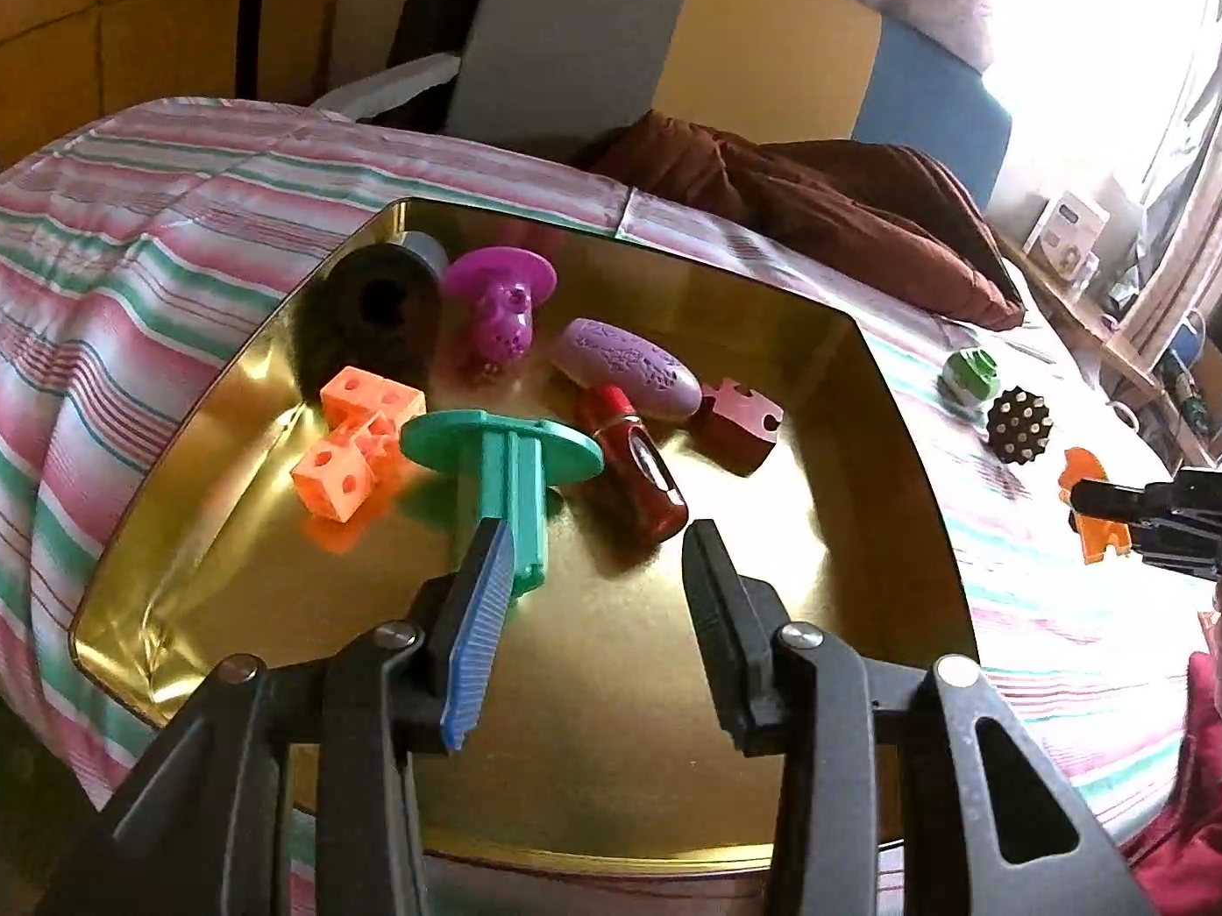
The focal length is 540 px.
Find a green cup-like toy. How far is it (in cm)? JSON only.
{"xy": [503, 463], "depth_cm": 17.6}
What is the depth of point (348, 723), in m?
0.053
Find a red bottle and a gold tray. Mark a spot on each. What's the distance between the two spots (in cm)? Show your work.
Red bottle: pixel (635, 466), depth ≈ 21.1 cm
Gold tray: pixel (596, 763), depth ≈ 14.5 cm
Offset in the image plane ≈ 9.3 cm
Depth offset = 21.1 - 14.5 = 6.6 cm
Distance = √(offset in the image plane² + depth offset²) = √(9.3² + 6.6²) = 11.4 cm
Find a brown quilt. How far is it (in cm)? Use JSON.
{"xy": [834, 221], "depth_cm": 47.3}
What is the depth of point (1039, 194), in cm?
107.1
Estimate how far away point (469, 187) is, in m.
0.414
